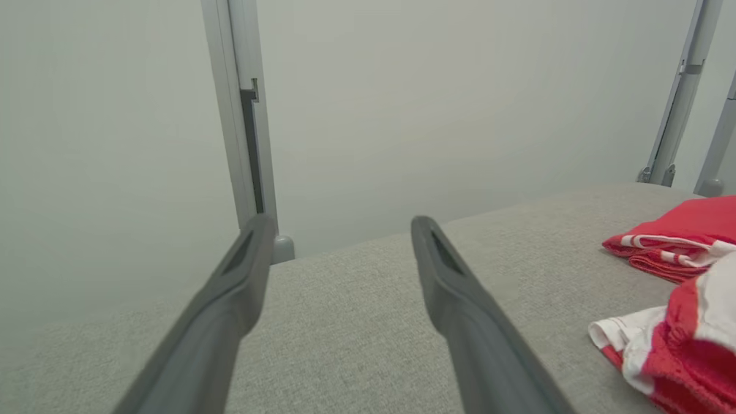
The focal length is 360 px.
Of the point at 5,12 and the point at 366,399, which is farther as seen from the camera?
the point at 5,12

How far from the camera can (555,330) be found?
23.8 cm

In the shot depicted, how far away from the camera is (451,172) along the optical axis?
0.71 m

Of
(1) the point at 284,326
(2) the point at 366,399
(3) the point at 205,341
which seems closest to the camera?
(3) the point at 205,341

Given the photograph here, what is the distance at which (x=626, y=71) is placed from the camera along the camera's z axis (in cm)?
78.9

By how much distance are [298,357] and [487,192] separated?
63.4 cm

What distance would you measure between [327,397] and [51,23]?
1.632 ft

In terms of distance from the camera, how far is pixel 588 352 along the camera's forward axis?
221mm

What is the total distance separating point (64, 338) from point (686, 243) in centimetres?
48.5

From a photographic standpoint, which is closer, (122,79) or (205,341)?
(205,341)

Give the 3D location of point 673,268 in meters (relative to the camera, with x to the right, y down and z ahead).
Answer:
(0.240, 0.048, 0.285)

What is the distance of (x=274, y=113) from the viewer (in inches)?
20.82

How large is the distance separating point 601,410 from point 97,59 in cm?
57.5

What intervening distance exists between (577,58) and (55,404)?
89.8 cm

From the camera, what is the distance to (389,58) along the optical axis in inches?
22.27

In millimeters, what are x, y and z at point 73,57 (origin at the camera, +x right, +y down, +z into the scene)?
(-351, -179, 397)

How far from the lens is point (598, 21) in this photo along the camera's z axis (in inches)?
27.71

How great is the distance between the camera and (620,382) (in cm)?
20.2

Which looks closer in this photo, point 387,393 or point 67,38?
point 387,393

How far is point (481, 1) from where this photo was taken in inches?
23.25

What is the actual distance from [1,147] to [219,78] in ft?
0.90

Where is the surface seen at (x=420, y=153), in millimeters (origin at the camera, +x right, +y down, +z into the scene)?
(94, -98, 662)

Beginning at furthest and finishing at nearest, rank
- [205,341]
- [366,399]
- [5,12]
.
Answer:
[5,12] > [366,399] > [205,341]
